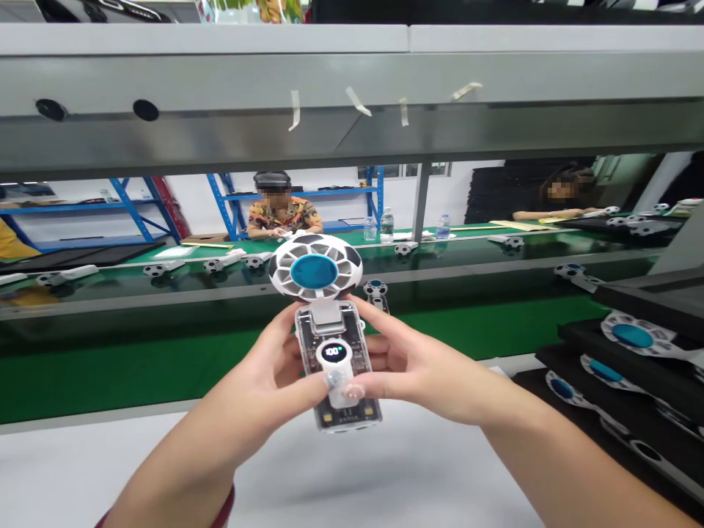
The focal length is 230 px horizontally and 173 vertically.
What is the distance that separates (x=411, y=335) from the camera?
0.168 meters

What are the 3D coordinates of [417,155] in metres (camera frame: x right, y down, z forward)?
(0.275, -0.604, 0.989)

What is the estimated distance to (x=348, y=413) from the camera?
6.14 inches

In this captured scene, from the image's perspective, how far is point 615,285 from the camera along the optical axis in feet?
0.726

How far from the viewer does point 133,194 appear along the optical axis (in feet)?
10.291

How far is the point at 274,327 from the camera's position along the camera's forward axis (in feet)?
0.521

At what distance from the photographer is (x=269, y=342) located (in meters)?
0.150

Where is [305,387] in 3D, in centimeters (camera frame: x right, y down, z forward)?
(-2.6, 9.2, 12.7)

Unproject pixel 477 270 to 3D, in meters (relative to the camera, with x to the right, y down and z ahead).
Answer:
(0.426, 0.031, 0.800)

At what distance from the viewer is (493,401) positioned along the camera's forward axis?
0.141 meters

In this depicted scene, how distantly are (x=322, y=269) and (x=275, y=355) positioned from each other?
0.267 feet

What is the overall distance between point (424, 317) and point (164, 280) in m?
0.980

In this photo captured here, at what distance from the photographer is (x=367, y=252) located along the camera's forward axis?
1.367 meters

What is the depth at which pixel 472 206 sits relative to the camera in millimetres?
3954
